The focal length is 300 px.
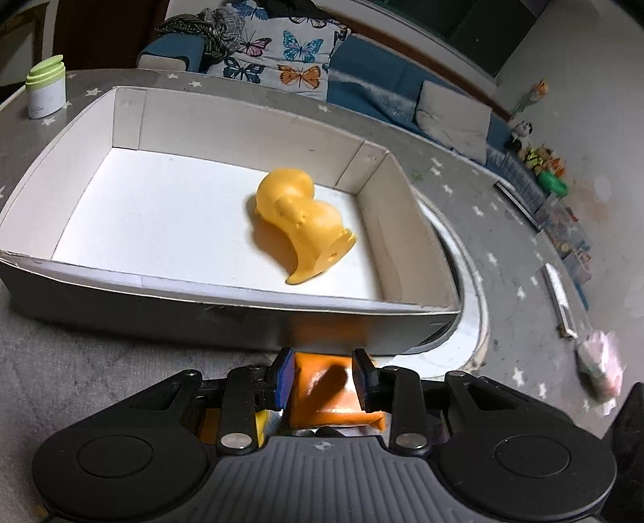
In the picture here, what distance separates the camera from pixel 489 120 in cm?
165.3

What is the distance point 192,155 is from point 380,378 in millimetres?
258

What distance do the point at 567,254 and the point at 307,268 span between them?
6.642 feet

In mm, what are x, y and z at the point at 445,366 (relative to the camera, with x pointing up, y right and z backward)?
(-75, 110, -247)

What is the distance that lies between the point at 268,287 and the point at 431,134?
1.891 meters

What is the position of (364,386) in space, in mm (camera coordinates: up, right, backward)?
(-40, 16, -110)

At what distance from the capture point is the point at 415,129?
162.2 centimetres

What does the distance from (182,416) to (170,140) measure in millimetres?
257

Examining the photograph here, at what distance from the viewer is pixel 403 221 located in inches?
9.80

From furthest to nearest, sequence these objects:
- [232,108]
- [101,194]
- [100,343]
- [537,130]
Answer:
[537,130] > [232,108] > [101,194] > [100,343]

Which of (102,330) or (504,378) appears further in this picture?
(504,378)

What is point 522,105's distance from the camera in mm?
1881

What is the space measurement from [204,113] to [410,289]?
0.232 m

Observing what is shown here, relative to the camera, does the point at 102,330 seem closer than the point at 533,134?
Yes

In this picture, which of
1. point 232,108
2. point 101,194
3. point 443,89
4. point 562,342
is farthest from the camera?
point 443,89

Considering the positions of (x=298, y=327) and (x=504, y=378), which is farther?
(x=504, y=378)

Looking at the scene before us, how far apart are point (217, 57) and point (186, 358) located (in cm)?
142.7

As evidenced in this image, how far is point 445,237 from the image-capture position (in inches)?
14.53

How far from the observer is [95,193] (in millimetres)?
187

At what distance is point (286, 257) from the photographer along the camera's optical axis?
0.232m

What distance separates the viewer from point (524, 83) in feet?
5.950

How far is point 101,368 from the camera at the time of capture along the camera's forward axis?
0.450ft

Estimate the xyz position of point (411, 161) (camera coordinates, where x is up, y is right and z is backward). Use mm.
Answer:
(203, 147, -459)
